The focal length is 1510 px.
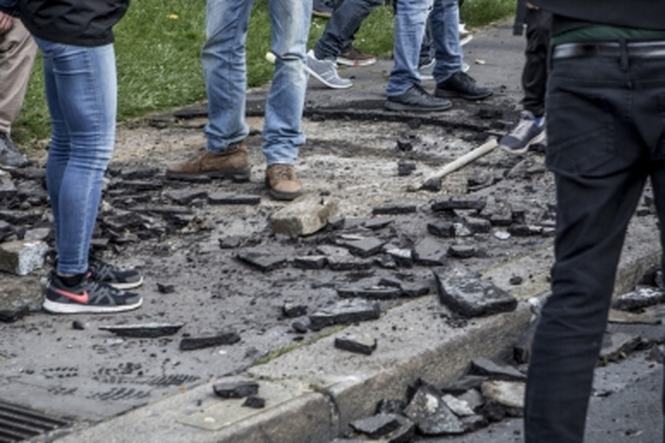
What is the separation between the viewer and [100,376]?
5.01m

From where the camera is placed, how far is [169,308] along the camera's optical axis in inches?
228

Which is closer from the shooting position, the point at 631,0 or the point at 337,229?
the point at 631,0

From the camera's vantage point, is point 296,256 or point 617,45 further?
point 296,256

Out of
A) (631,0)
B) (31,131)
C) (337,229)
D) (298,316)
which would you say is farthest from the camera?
(31,131)

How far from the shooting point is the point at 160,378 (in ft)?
16.3

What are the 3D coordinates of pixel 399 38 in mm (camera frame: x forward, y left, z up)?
(9363, -414, 1131)

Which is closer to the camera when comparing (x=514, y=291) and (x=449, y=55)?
(x=514, y=291)

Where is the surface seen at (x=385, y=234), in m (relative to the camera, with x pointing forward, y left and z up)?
(6.77, -0.24, -0.06)

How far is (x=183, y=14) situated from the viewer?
1293 centimetres

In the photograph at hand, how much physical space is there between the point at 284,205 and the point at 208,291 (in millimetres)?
1369

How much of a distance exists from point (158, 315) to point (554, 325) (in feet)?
8.04

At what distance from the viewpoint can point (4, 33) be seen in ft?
26.9

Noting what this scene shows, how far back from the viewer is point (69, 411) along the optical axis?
4686 mm

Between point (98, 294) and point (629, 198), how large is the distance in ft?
8.84

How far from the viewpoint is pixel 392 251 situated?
20.8 feet

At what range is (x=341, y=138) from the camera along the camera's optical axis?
8.83m

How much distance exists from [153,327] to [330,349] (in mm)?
718

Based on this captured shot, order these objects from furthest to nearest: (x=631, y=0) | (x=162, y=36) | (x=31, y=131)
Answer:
(x=162, y=36) > (x=31, y=131) > (x=631, y=0)

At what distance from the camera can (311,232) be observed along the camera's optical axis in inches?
266

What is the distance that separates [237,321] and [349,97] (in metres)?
4.57

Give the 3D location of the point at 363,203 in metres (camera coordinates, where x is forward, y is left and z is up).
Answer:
(7.39, -0.15, 0.09)

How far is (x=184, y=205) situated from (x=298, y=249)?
3.08ft
